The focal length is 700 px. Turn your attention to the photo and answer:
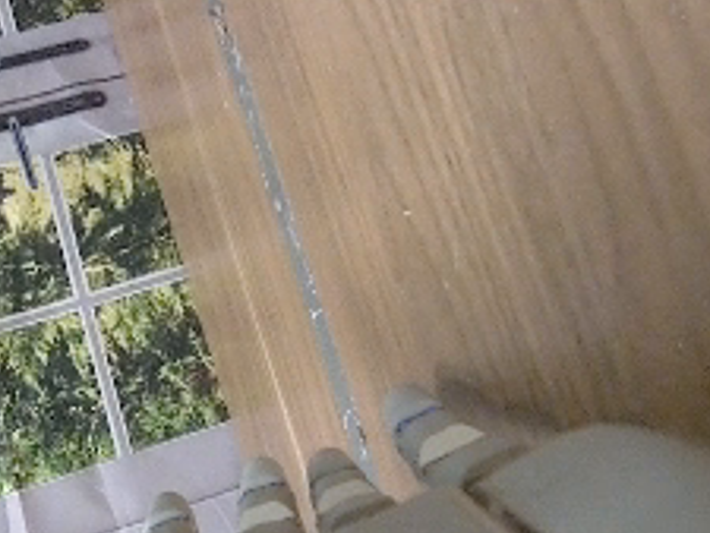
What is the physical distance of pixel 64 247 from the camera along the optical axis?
51.7 cm

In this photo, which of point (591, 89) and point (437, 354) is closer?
point (591, 89)

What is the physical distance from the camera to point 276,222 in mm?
314

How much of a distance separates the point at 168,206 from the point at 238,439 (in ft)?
0.567

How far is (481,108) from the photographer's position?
17.5 centimetres

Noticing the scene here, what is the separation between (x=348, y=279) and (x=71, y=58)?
1.329 ft

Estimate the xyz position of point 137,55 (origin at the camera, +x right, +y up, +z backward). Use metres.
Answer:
(-0.155, 0.141, -0.501)

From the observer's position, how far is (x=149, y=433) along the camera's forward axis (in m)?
0.511

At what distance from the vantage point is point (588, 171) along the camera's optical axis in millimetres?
152

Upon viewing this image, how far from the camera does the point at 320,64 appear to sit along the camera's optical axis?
0.240m

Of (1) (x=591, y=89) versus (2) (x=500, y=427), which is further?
(2) (x=500, y=427)

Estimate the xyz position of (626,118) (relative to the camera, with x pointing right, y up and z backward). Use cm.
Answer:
(4.2, 2.2, -14.2)

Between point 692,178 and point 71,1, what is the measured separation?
21.76 inches

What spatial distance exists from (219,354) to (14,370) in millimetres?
157

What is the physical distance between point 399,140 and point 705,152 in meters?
0.088

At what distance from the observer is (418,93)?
0.639ft

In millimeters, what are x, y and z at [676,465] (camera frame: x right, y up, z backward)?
(30, -19, -82)

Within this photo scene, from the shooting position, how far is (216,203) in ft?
1.335

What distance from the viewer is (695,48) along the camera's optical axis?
0.422 ft

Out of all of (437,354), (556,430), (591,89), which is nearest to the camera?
(591,89)

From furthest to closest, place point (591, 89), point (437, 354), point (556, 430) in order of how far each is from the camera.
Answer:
point (437, 354), point (556, 430), point (591, 89)

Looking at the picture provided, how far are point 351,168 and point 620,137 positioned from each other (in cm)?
10.4
